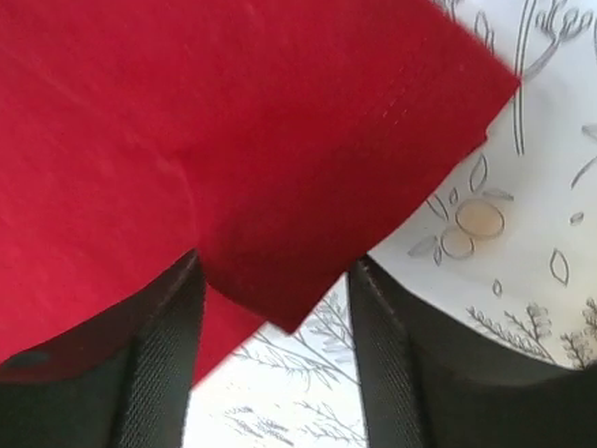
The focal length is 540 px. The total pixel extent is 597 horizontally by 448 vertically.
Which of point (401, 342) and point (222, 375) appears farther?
point (222, 375)

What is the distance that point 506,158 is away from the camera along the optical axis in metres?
0.140

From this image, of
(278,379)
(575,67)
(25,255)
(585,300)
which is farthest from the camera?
(25,255)

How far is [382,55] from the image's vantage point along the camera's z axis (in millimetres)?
138

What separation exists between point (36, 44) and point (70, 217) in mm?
67

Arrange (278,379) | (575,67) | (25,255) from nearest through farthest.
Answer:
(575,67)
(278,379)
(25,255)

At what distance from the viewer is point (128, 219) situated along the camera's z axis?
0.648 ft

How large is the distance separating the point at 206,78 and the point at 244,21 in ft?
0.070

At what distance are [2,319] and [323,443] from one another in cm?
16.4

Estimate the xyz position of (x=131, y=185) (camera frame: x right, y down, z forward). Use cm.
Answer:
(-6.0, -1.4, 19.0)

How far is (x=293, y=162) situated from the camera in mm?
154

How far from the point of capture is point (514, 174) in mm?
141

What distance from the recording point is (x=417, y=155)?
14.3 centimetres

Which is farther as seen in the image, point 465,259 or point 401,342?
point 465,259

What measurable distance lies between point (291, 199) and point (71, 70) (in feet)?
0.302

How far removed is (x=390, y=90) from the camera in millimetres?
140

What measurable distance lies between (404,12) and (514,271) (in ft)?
0.253

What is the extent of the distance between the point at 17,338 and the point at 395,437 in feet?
0.746

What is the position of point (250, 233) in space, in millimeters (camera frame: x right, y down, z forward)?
(-14, 3, 154)

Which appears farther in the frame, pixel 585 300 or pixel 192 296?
pixel 585 300

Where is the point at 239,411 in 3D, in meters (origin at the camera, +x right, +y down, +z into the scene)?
(-0.024, 0.075, 0.218)

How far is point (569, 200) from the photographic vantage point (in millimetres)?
139

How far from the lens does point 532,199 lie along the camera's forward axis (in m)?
0.142
